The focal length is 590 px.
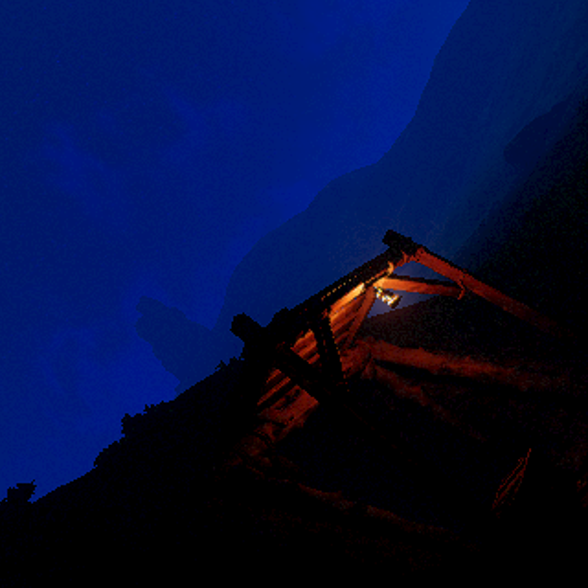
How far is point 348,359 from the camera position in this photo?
11280 millimetres

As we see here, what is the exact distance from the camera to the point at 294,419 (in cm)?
944

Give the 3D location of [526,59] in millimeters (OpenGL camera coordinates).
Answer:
(30824, 30463, -83012)

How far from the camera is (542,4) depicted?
8373 centimetres

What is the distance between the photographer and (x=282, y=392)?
31.7 ft

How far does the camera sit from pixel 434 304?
15566 millimetres

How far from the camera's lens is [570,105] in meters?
52.0

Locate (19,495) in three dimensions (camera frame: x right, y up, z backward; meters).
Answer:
(-5.73, -4.26, -11.69)

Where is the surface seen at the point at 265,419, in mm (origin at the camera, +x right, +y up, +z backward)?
(-467, -2065, -9170)

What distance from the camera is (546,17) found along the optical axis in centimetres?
8105

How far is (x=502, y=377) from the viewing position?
10.6 metres

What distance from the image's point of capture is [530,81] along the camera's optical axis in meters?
77.0
